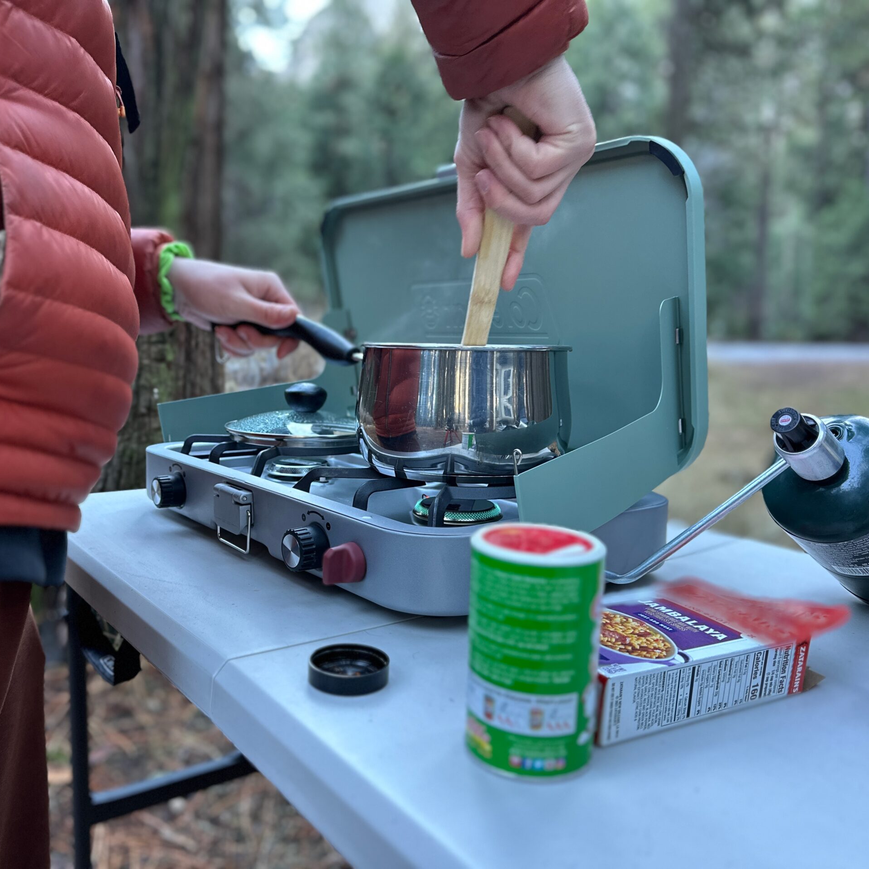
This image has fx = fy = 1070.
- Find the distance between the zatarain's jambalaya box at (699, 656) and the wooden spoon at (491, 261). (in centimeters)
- about 32.5 cm
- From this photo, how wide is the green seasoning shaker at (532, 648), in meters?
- about 0.061 m
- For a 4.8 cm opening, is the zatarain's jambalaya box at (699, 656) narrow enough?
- no
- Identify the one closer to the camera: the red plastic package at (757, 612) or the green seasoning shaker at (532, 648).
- the green seasoning shaker
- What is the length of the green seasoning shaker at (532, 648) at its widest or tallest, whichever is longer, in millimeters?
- about 122 mm
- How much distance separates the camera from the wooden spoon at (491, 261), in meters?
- about 0.780 m
